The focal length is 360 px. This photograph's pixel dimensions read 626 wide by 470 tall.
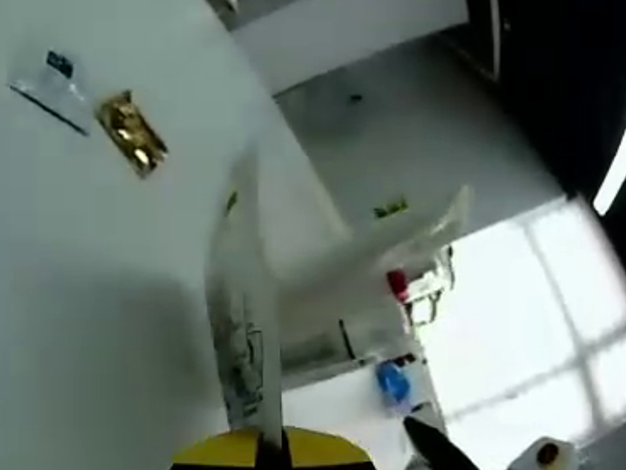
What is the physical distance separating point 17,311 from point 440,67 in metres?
3.798

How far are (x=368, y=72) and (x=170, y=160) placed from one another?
351.1 centimetres

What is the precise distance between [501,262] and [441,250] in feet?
7.991

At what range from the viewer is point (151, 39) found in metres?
0.332

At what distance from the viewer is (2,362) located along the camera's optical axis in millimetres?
80

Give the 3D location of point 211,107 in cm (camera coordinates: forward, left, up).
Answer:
(43.5, 12.7, 16.8)

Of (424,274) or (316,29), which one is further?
(316,29)

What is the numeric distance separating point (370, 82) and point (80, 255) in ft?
11.599

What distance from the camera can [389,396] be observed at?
824mm

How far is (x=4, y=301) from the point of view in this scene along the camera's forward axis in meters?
0.090

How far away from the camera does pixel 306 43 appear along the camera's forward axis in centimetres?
250.5

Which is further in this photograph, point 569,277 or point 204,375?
point 569,277

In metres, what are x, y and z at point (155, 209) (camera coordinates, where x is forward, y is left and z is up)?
(0.220, 0.102, 0.018)

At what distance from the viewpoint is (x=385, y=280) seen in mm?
253

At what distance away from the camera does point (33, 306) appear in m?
0.103

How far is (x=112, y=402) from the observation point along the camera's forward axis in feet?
0.392
